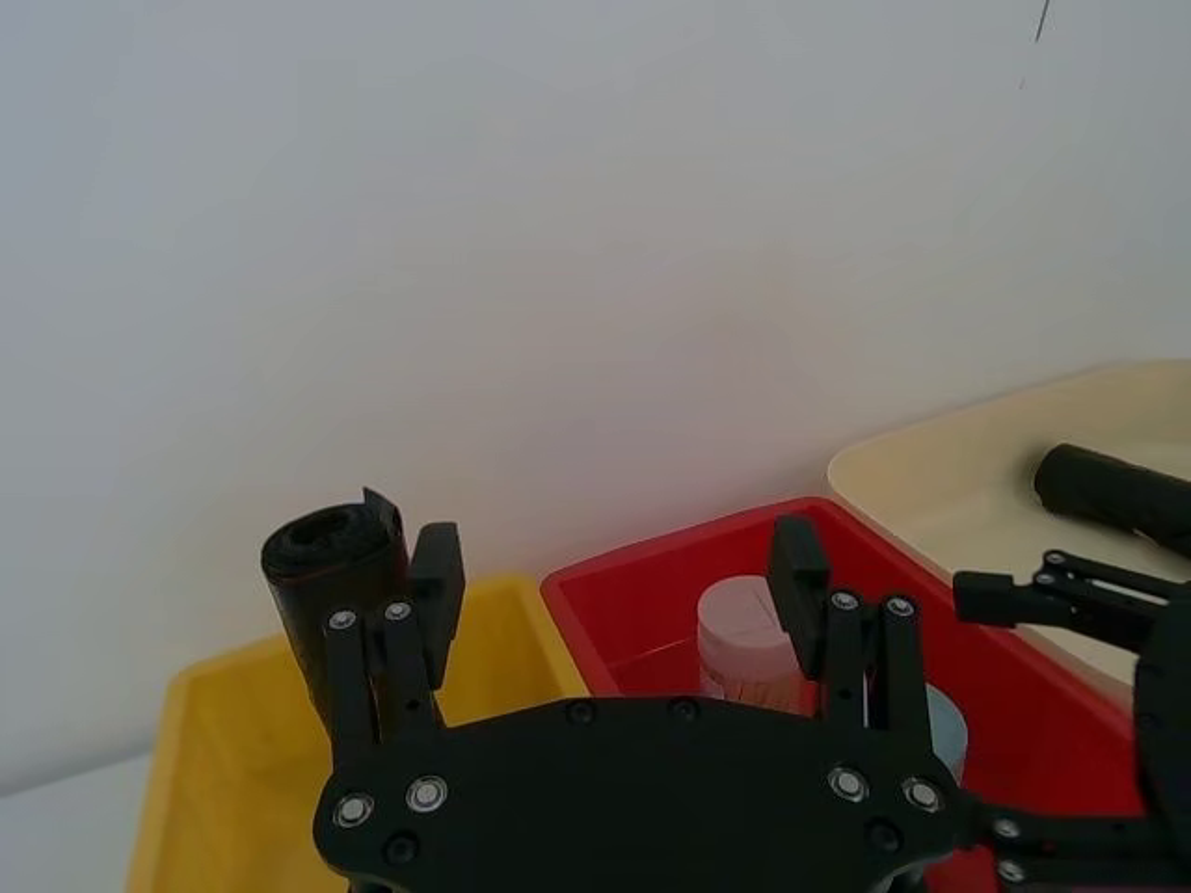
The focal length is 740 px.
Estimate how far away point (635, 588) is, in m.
0.410
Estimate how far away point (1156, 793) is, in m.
0.150
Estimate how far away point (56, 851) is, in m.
0.357
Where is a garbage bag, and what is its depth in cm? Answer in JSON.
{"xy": [1119, 493], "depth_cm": 48.2}
